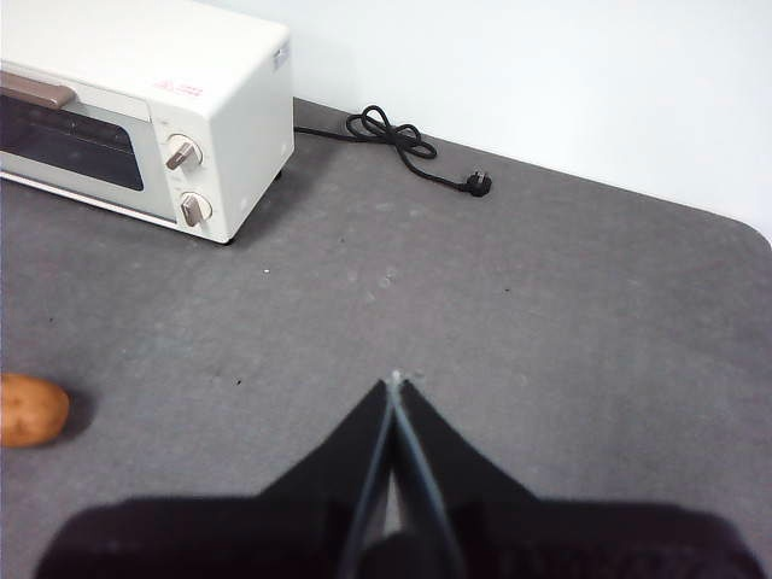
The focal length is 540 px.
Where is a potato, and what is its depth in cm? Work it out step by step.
Location: (30, 409)
Endpoints: (35, 378), (35, 445)
Span in pixels = 445 − 378 = 67 px
Real span ≈ 5.8 cm
Distance from the camera = focal length × real span / span in pixels = 540 × 5.8 / 67 = 46.7 cm
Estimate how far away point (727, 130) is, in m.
0.768
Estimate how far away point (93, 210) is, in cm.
68.3
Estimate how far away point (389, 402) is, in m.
0.114
